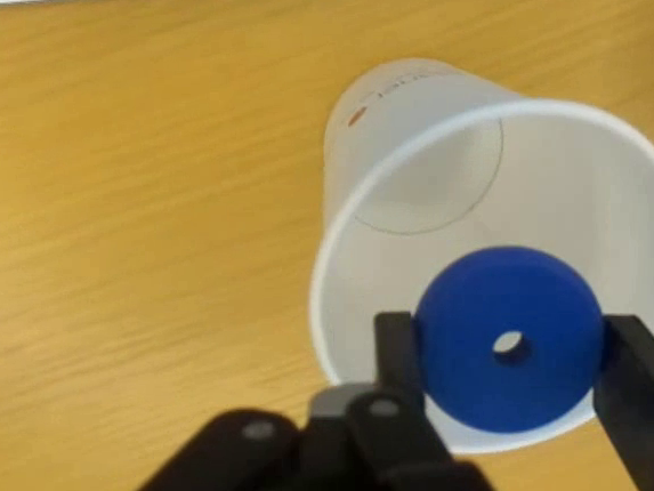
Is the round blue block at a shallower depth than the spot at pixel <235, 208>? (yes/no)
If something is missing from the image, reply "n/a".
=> yes
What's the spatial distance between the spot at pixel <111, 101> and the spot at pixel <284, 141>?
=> 5.6 cm
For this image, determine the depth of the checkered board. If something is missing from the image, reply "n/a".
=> n/a
